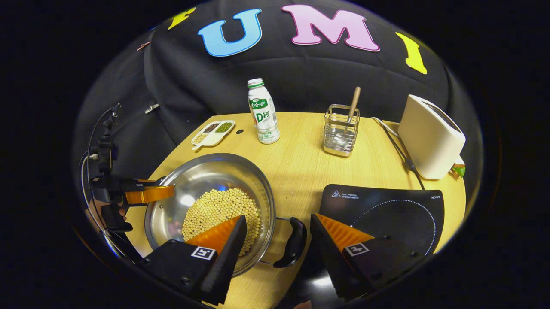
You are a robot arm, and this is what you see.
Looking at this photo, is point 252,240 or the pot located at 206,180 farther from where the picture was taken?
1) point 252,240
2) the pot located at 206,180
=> 2
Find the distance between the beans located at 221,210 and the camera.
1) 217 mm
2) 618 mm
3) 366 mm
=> 1
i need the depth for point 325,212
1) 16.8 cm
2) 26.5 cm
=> 1
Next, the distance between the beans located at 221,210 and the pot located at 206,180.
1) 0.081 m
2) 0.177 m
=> 1
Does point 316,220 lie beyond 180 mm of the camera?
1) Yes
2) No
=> 2
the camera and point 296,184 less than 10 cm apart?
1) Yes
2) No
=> 2
